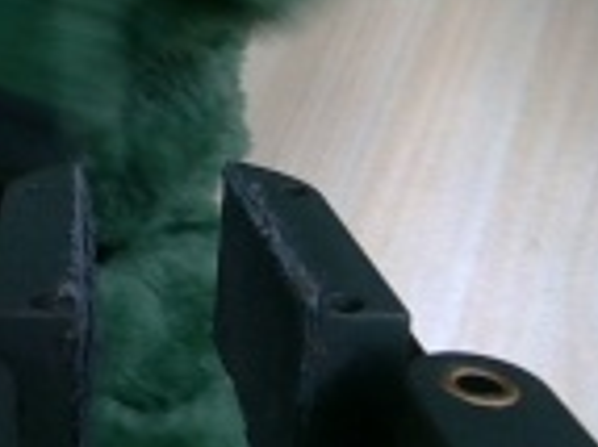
Prompt: Distance of the spot at pixel (483, 22) from the lens?
Response: 0.250m.

Prompt: what depth is the spot at pixel (186, 411) at
Response: 0.140m.

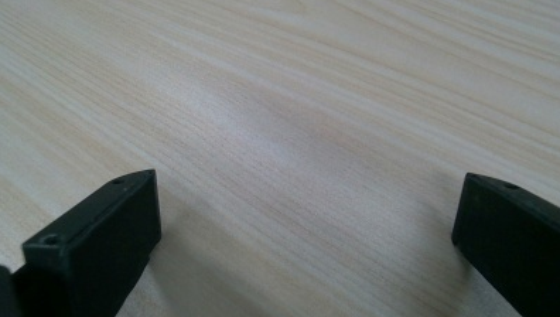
Prompt: Distance of the spot at pixel (20, 24) from the lens?
Response: 0.138m.

Prompt: what depth is the spot at pixel (286, 157) at
Response: 0.110m.

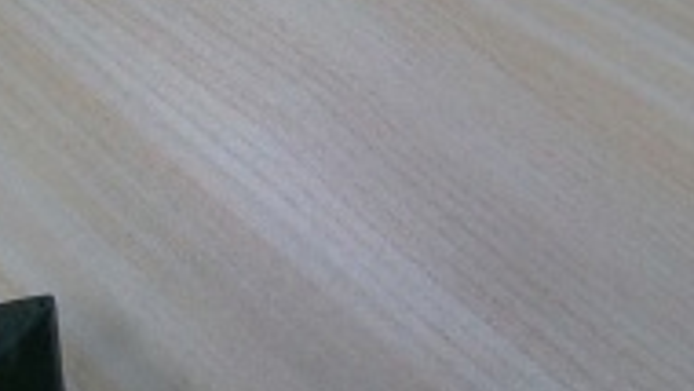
Prompt: Distance of the spot at pixel (337, 42) from the lens?
Response: 0.131m.

Prompt: what depth is the spot at pixel (341, 246) at
Response: 0.111m.

